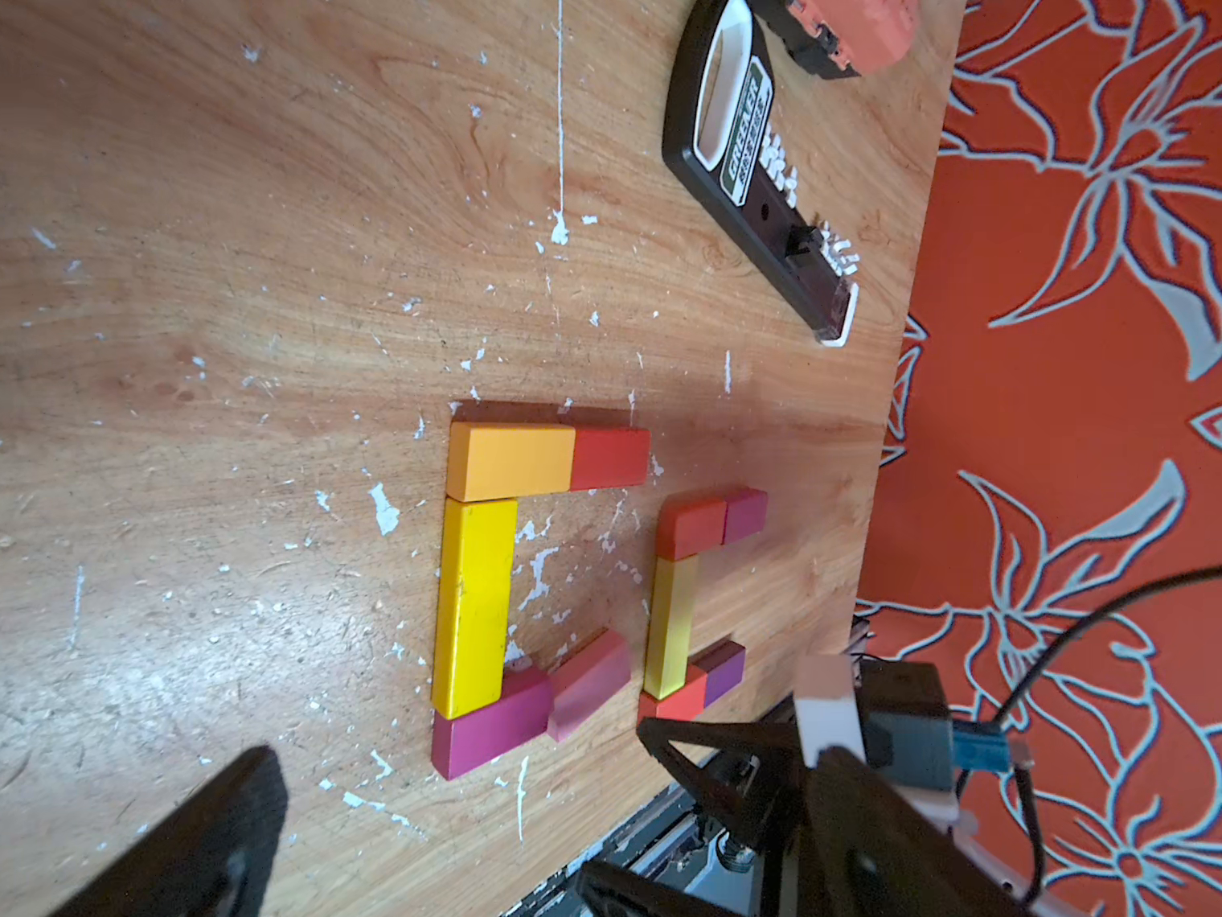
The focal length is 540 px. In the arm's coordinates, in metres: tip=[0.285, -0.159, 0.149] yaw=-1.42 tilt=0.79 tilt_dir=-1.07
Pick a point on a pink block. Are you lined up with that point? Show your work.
Pink block: at (596, 672)
Where the gripper would land if lowered straight down: (283, 559)
Offset right in the picture ≈ 0.155 m
Offset up in the picture ≈ -0.103 m
Picture right, in the arm's axes = (cos(yaw), sin(yaw)) = (cos(-1.42), sin(-1.42)) = (0.150, -0.989)
Picture up, in the arm's axes = (-sin(yaw), cos(yaw)) = (0.989, 0.150)
Move = offset right × picture right + offset up × picture up = 0.155 × (0.150, -0.989) + (-0.103) × (0.989, 0.150) = (-0.079, -0.169) m
New position = tip + move = (0.285, -0.159) + (-0.079, -0.169) = (0.206, -0.328) m
Distance to move = √((-0.079)² + (-0.169)²) = 0.187 m
Lined up (within 0.02 m)? 0.187 ≥ 0.02, so no
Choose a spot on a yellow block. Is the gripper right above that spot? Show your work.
Yellow block: at (479, 524)
Where the gripper would land if lowered straight down: (283, 559)
Offset right in the picture ≈ 0.074 m
Offset up in the picture ≈ -0.001 m
Picture right, in the arm's axes = (cos(yaw), sin(yaw)) = (cos(-1.42), sin(-1.42)) = (0.150, -0.989)
Picture up, in the arm's axes = (-sin(yaw), cos(yaw)) = (0.989, 0.150)
Move = offset right × picture right + offset up × picture up = 0.074 × (0.150, -0.989) + (-0.001) × (0.989, 0.150) = (0.010, -0.073) m
New position = tip + move = (0.285, -0.159) + (0.010, -0.073) = (0.295, -0.232) m
Distance to move = √(0.010² + (-0.073)²) = 0.074 m
Lined up (within 0.02 m)? 0.074 ≥ 0.02, so no
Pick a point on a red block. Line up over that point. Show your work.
Red block: at (608, 450)
Where the gripper would land if lowered straight down: (283, 559)
Offset right in the picture ≈ 0.153 m
Offset up in the picture ≈ 0.018 m
Picture right, in the arm's axes = (cos(yaw), sin(yaw)) = (cos(-1.42), sin(-1.42)) = (0.150, -0.989)
Picture up, in the arm's axes = (-sin(yaw), cos(yaw)) = (0.989, 0.150)
Move = offset right × picture right + offset up × picture up = 0.153 × (0.150, -0.989) + 0.018 × (0.989, 0.150) = (0.041, -0.149) m
New position = tip + move = (0.285, -0.159) + (0.041, -0.149) = (0.326, -0.308) m
Distance to move = √(0.041² + (-0.149)²) = 0.155 m
Lined up before the move (within 0.02 m)? 0.155 ≥ 0.02, so no
